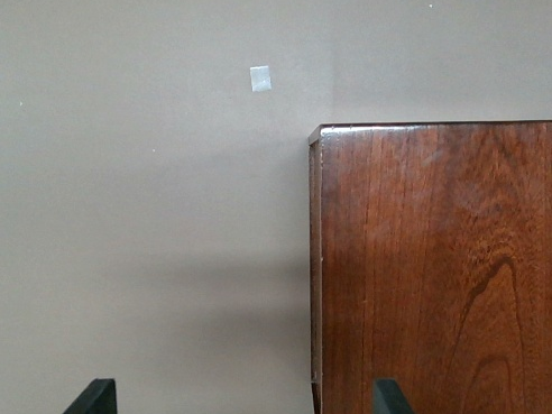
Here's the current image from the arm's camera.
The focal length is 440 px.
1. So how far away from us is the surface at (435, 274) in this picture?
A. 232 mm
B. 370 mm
B.
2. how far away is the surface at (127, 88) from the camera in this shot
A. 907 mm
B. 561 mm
B.
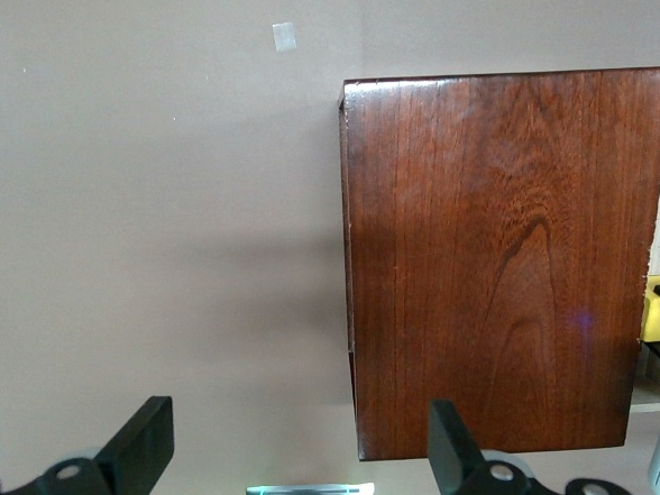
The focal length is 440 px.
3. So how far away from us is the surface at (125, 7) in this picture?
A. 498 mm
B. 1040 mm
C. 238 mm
A.
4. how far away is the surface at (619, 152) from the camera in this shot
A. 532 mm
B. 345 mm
B.
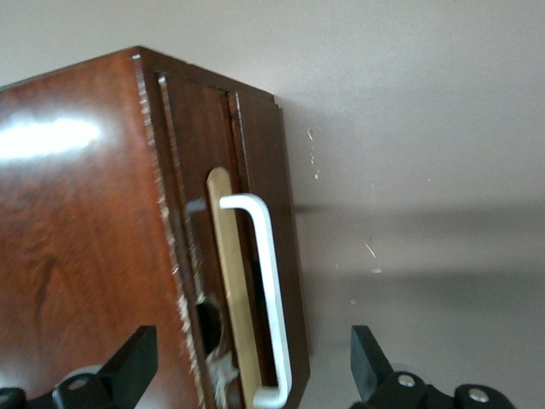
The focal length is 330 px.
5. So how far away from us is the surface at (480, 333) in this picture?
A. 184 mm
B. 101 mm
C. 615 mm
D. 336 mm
D.
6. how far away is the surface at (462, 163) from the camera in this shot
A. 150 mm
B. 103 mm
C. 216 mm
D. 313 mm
D.
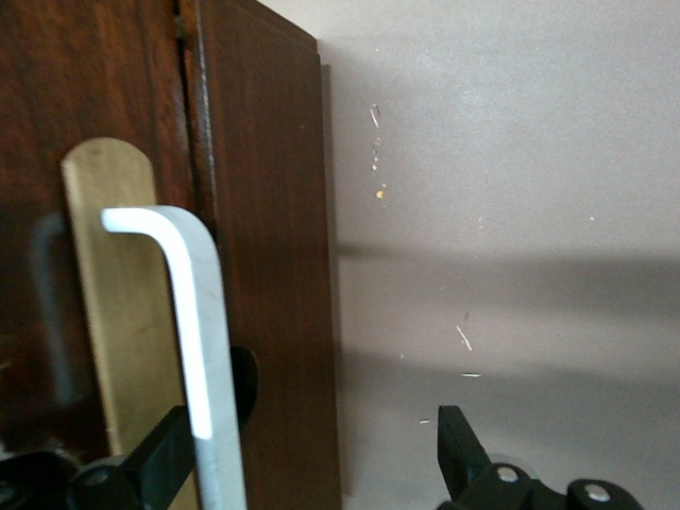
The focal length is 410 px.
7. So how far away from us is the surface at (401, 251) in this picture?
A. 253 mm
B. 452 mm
A.
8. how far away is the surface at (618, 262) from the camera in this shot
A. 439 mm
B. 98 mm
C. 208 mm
C.
